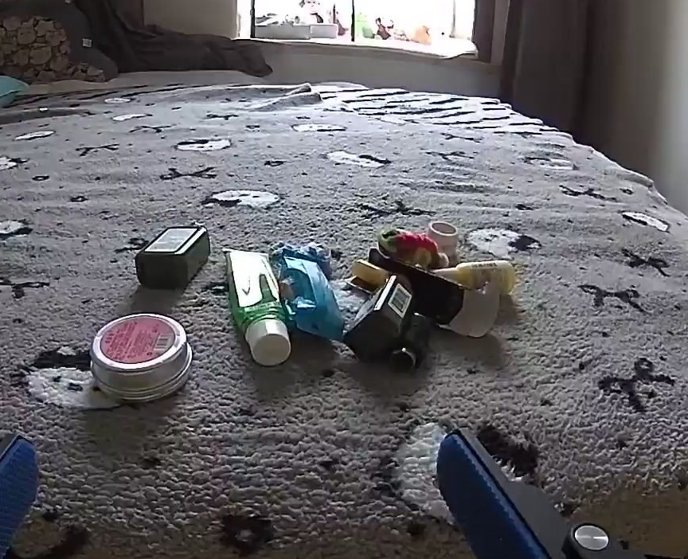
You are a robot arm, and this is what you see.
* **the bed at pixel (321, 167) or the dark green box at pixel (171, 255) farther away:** the bed
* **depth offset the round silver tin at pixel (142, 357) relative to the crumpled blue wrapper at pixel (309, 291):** -7.9 cm
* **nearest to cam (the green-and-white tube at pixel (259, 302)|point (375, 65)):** the green-and-white tube at pixel (259, 302)
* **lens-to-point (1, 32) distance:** 126.8 cm
